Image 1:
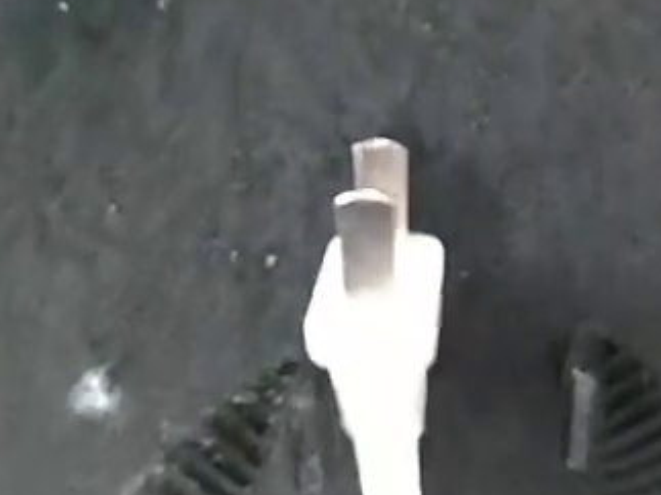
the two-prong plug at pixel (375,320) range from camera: 104 millimeters.
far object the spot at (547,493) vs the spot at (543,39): The spot at (547,493).
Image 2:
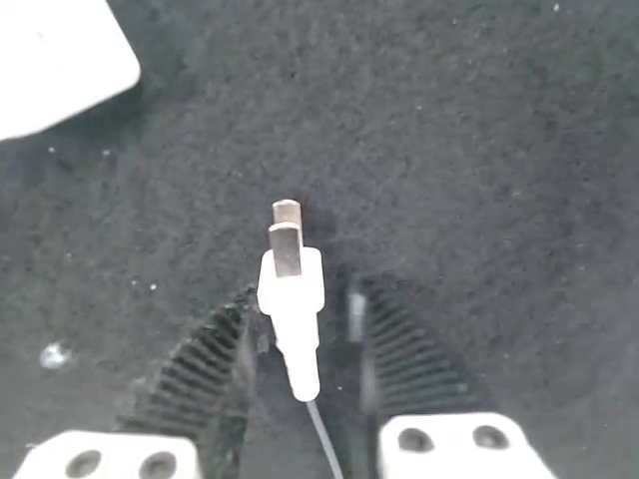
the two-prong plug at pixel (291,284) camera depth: 102 millimeters.
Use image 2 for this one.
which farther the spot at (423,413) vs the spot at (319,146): The spot at (319,146).
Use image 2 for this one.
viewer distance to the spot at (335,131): 106 millimeters.
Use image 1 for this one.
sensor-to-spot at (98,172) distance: 119 millimeters.
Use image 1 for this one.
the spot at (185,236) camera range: 121 millimeters.
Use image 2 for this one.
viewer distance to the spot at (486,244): 120 millimeters.
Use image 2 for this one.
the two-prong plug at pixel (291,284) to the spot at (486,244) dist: 55 millimeters.
